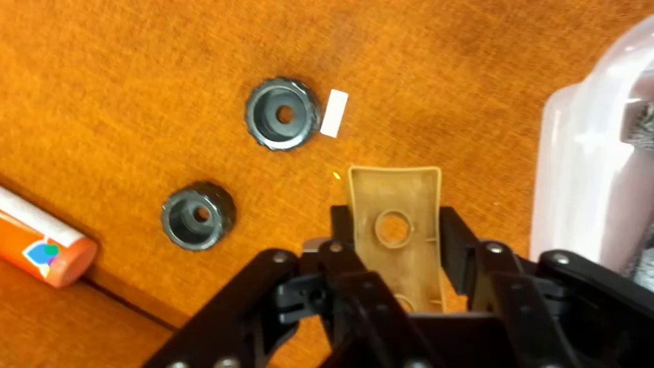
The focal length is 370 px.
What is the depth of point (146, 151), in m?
0.36
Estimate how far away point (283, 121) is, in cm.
33.0
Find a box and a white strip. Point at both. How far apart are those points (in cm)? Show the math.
Box: pixel (572, 174), depth: about 19.0 cm
White strip: pixel (334, 113), depth: about 32.7 cm
Offset in the image plane: about 13.1 cm
Depth offset = 32.7 - 19.0 = 13.7 cm
Distance = sqrt(offset in the image plane^2 + depth offset^2) = sqrt(13.1^2 + 13.7^2) = 19.0 cm
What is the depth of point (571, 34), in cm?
28.9
